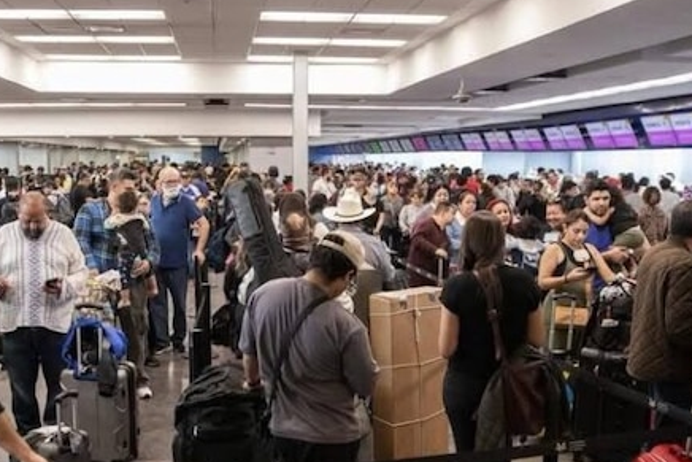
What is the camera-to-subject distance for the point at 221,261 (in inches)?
388

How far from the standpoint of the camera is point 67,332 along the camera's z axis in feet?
15.8

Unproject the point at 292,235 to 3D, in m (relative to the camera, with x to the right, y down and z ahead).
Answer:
(-0.37, 0.04, 5.56)

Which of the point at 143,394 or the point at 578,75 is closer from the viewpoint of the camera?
the point at 143,394

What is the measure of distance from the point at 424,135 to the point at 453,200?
21.9m

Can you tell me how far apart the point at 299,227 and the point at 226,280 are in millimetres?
1754

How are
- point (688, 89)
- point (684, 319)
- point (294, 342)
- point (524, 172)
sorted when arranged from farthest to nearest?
point (524, 172) → point (688, 89) → point (684, 319) → point (294, 342)

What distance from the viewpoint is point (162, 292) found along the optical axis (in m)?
7.85

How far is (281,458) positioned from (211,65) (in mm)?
12239

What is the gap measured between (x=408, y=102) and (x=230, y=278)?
37.2ft

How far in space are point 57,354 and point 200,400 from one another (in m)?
1.86

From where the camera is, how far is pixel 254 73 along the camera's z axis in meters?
14.8

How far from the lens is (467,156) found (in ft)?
106

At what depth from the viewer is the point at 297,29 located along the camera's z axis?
11065mm

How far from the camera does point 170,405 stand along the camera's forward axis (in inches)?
245

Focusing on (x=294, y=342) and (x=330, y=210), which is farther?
(x=330, y=210)

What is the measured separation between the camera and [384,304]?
4.42 meters

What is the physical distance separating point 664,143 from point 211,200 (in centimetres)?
998

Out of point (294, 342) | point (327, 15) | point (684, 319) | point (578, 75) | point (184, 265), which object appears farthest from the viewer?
point (578, 75)

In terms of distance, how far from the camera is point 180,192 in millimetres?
7584

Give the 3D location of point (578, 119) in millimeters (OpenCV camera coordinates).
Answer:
(5508, -2609, 19991)

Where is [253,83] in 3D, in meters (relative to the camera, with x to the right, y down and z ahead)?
(-1.71, -2.68, 14.87)

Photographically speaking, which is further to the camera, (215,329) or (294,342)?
(215,329)
